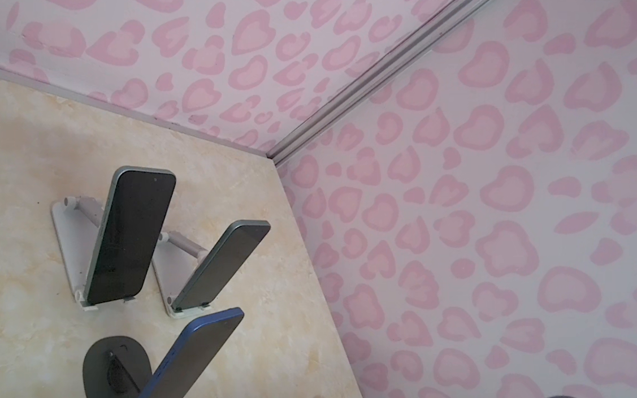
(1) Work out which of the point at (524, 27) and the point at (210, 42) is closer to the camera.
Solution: the point at (210, 42)
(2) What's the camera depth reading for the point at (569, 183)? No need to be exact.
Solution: 69cm
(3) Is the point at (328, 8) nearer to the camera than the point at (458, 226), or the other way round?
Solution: the point at (328, 8)
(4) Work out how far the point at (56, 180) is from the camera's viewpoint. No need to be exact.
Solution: 40cm
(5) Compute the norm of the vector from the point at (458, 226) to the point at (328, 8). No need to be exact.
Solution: 41cm
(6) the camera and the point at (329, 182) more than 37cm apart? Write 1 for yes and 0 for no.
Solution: 1
